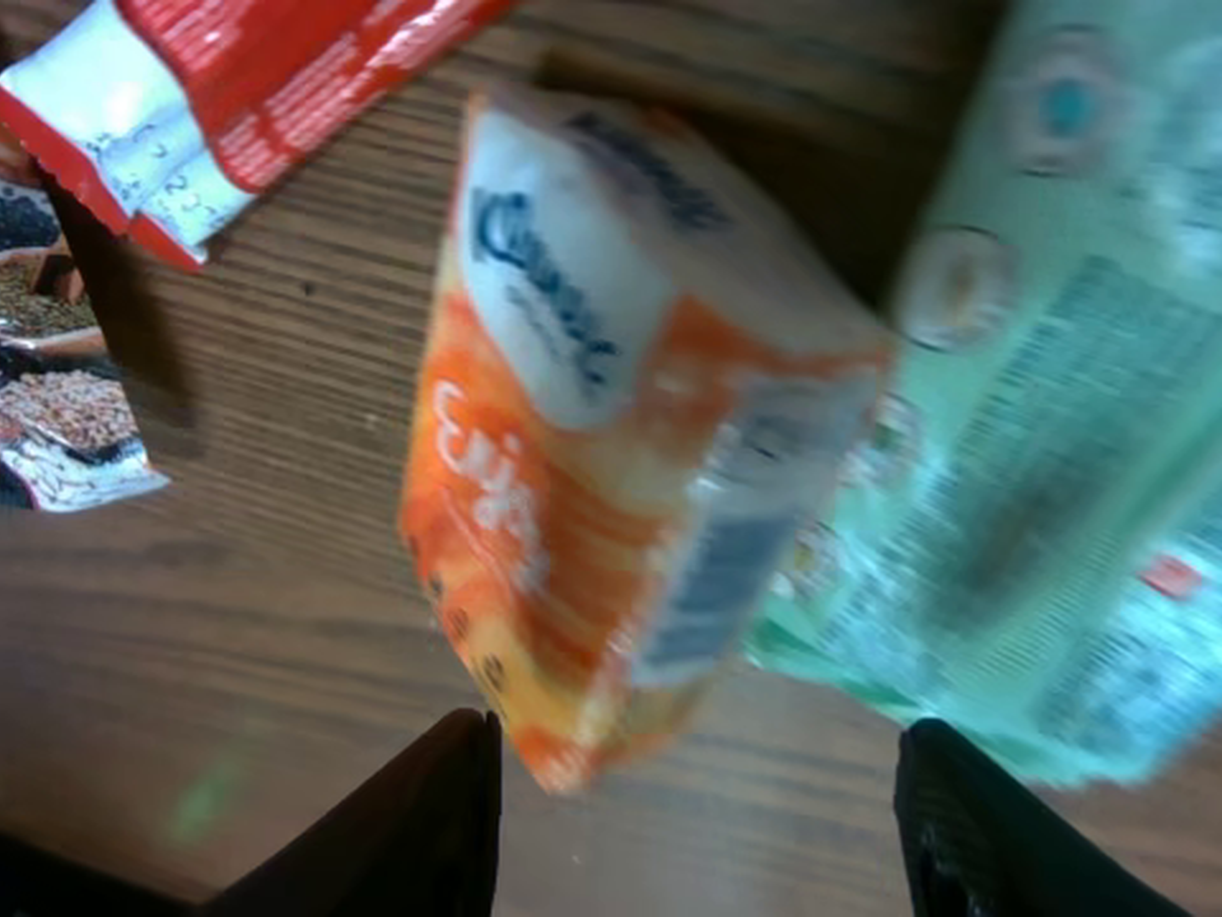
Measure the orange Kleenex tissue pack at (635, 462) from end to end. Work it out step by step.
True size ≈ 8.4 cm
Opposite edges: (574, 789), (697, 138)
Size in pixels = √((697 - 574)² + (789 - 138)²) = 663 px
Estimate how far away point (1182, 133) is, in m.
0.073
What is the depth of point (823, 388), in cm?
7.7
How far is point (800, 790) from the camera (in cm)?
17.5
